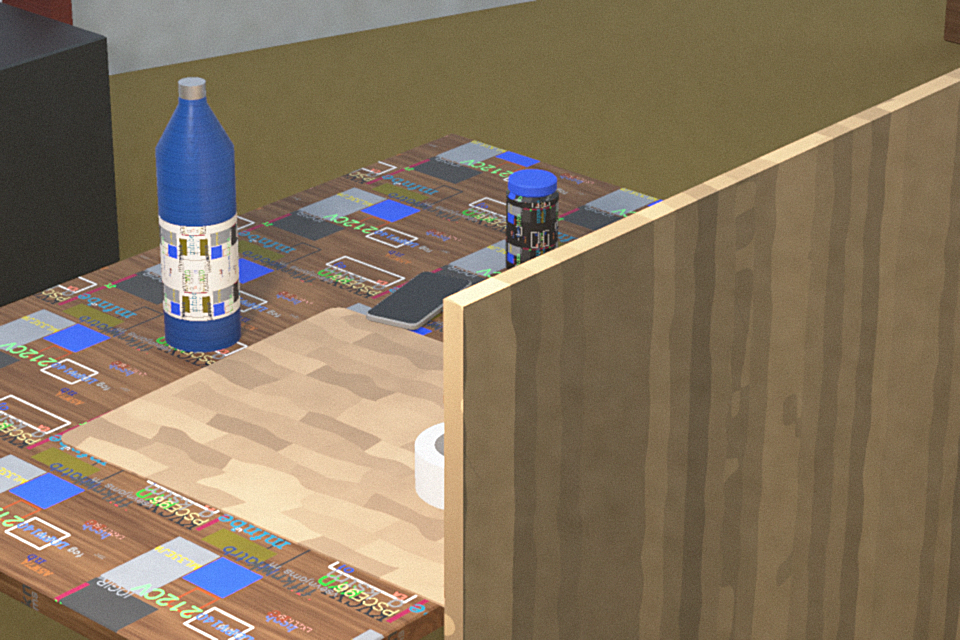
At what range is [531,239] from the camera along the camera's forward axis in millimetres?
3165

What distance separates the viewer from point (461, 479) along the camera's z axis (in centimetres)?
203.6

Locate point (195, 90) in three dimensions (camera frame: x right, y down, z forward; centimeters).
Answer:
(-31.4, -25.3, 289.7)

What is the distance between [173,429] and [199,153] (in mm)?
314

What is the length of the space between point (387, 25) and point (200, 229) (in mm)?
3240

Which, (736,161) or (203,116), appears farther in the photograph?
(736,161)

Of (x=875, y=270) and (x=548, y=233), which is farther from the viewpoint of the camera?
(x=548, y=233)

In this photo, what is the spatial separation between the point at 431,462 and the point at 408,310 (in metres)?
0.462

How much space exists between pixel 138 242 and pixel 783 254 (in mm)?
2793

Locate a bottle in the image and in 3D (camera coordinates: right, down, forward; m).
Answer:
(198,226), at (-0.315, -0.104, 2.932)

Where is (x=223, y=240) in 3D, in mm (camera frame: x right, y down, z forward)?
(-289, -89, 2953)

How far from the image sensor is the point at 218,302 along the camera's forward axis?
2978 millimetres

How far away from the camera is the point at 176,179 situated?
2912mm

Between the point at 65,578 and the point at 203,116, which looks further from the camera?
the point at 203,116

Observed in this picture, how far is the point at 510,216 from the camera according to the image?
3167 mm

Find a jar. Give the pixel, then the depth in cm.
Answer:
(531, 216), 315.2 cm

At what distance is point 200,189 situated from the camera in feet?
9.562

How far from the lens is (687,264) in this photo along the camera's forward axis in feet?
7.172

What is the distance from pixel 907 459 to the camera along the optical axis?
2.575m
